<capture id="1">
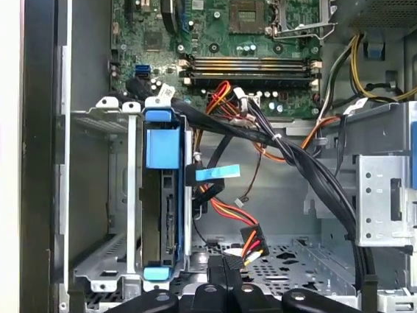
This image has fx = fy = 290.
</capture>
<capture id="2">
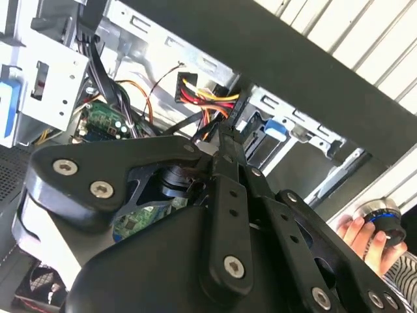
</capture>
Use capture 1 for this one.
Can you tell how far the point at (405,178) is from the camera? 19.7 cm
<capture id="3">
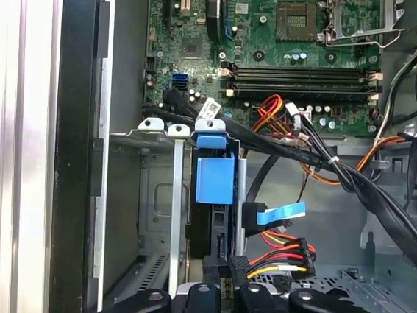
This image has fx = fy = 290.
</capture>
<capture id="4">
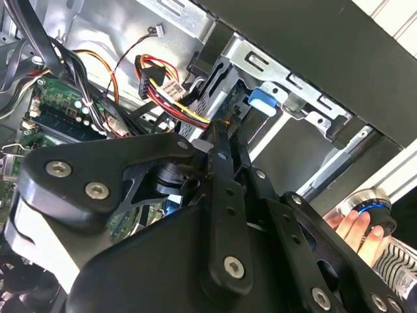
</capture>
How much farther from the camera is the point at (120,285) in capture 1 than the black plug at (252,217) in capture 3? 4.8 cm
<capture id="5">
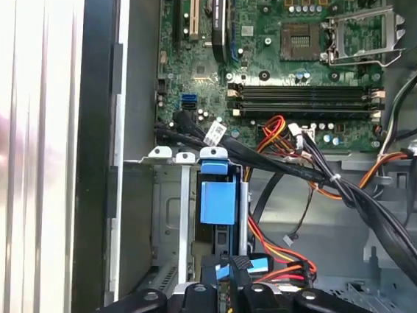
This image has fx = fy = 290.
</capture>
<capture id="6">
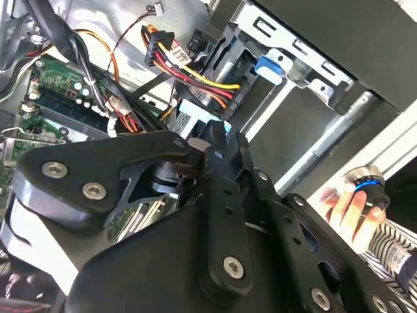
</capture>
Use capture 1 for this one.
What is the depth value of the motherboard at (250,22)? 34.3 cm
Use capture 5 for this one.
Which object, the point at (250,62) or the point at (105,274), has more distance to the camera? The point at (250,62)
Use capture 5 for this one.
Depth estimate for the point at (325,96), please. 31.0 cm
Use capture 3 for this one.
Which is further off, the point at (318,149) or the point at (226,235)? The point at (318,149)
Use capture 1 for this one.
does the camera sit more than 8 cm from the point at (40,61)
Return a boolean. True
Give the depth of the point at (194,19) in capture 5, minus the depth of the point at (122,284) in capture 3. 9.2 cm
